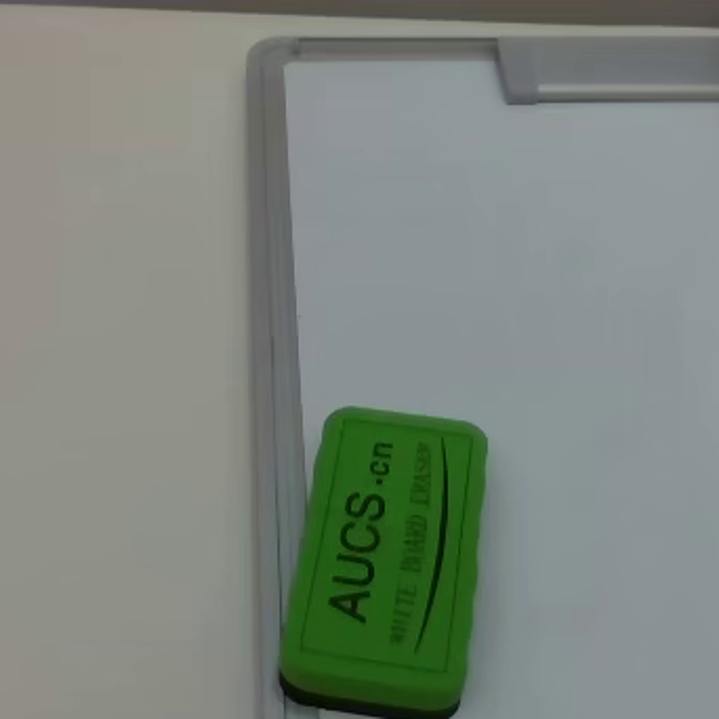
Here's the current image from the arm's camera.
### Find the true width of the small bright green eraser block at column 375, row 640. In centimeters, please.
Around 5.6 centimeters across.

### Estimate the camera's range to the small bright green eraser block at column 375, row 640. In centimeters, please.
39.0 centimeters, roughly.

